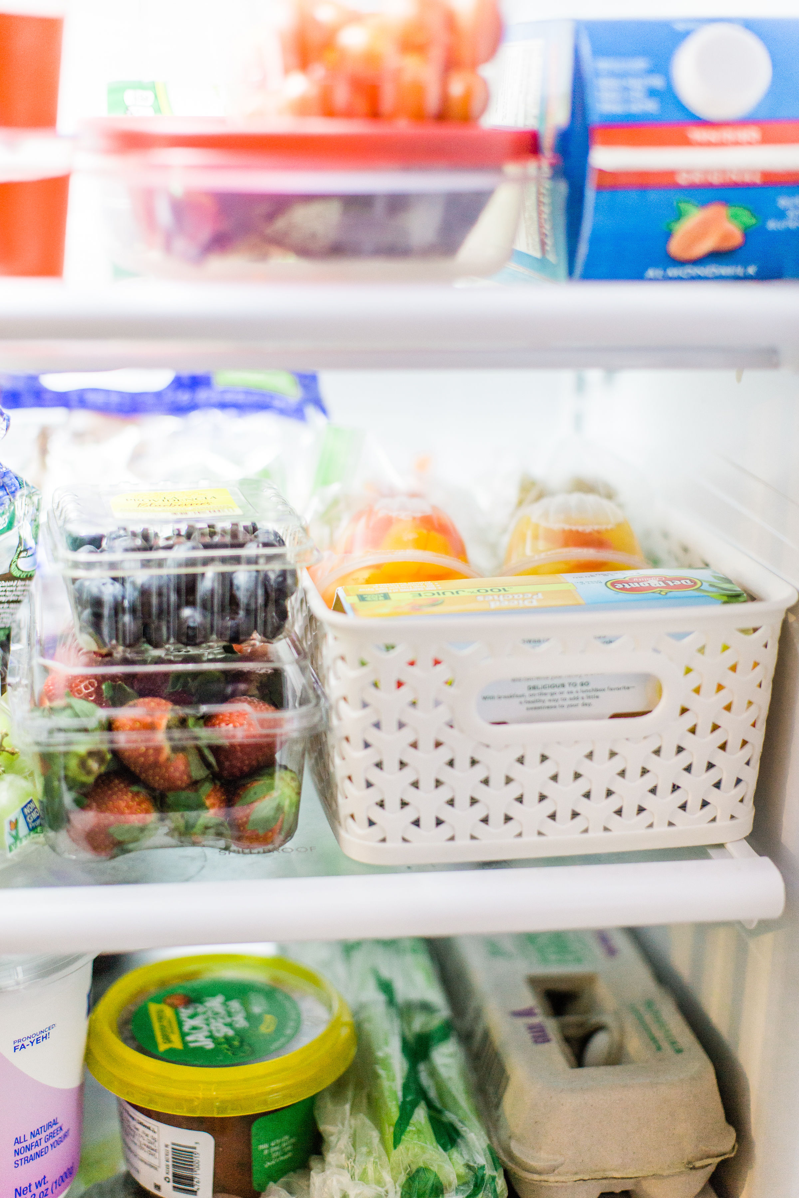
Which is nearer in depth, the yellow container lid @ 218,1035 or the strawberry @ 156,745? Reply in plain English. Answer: The strawberry is in front.
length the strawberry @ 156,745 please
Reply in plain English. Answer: I'd put the strawberry @ 156,745 at 4.4 centimeters.
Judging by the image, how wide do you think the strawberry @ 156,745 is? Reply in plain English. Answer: Around 3.0 centimeters across.
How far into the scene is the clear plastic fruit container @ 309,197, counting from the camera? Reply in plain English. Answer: The camera is 59.1 centimeters from the clear plastic fruit container @ 309,197.
